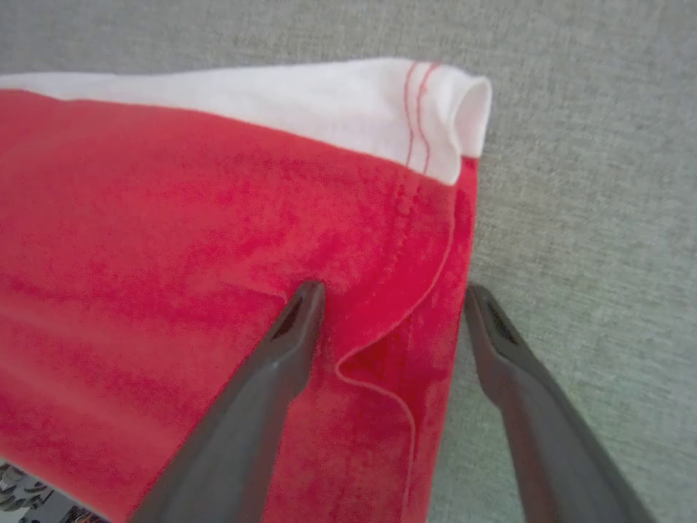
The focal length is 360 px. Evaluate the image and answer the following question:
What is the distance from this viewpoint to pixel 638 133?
3.21 inches

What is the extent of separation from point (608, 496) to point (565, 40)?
3.90 inches

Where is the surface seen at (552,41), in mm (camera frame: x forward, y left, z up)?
(85, -52, 56)

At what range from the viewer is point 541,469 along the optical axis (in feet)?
0.193

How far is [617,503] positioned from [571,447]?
0.010m

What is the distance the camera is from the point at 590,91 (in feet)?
0.276

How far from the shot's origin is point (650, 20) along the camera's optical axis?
0.251ft

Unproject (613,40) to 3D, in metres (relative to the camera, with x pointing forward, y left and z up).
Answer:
(0.080, -0.065, 0.054)

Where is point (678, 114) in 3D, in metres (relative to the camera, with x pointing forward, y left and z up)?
(0.078, -0.080, 0.036)

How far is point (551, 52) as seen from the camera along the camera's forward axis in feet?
0.281

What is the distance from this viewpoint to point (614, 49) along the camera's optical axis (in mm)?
80

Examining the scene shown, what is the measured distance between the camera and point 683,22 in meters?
0.074

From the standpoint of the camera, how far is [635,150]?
82 millimetres

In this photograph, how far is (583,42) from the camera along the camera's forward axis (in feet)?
0.271
